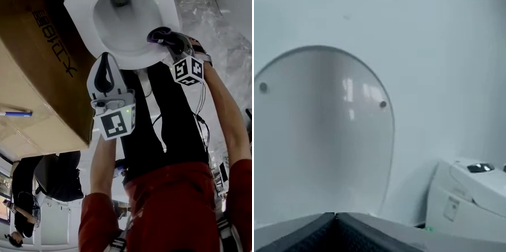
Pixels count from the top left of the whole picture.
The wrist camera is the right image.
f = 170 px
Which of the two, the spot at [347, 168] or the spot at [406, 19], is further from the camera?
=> spot at [406, 19]
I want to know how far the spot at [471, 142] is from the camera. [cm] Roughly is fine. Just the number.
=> 116
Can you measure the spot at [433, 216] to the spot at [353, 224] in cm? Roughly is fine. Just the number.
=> 86
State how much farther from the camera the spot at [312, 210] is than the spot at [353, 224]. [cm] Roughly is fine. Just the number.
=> 25
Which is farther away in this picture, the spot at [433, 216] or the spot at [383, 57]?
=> spot at [433, 216]
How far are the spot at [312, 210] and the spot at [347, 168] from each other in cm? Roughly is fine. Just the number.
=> 13
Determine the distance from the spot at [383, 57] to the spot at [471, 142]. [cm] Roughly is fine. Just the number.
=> 86
